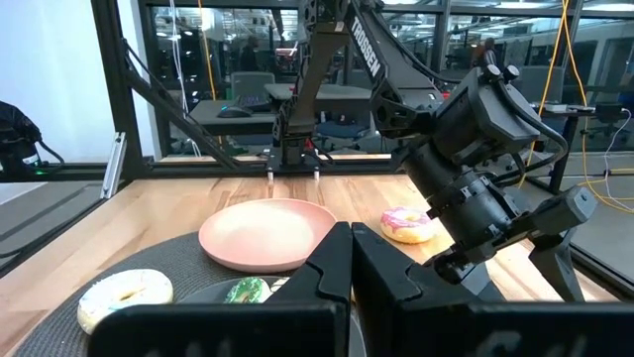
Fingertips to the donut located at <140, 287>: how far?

Approx. 31.3 cm

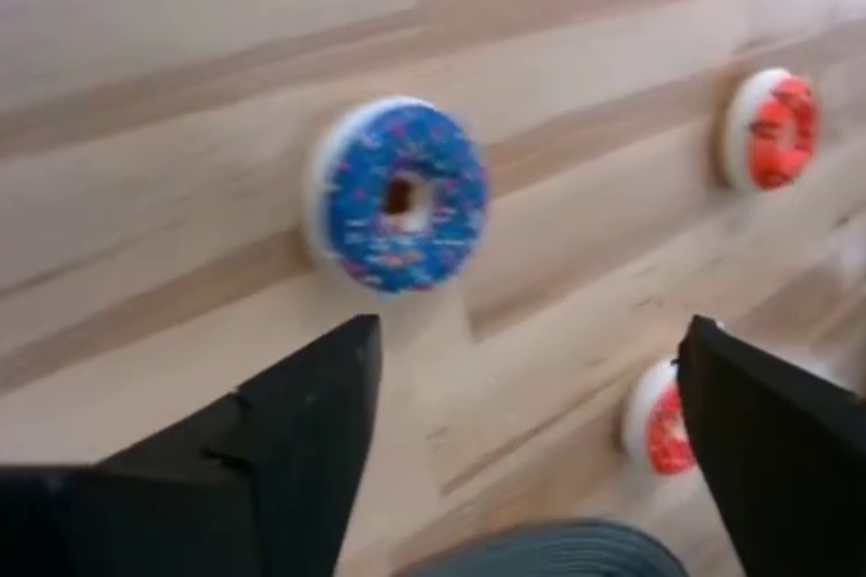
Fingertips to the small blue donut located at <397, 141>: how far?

Approx. 5.9 cm

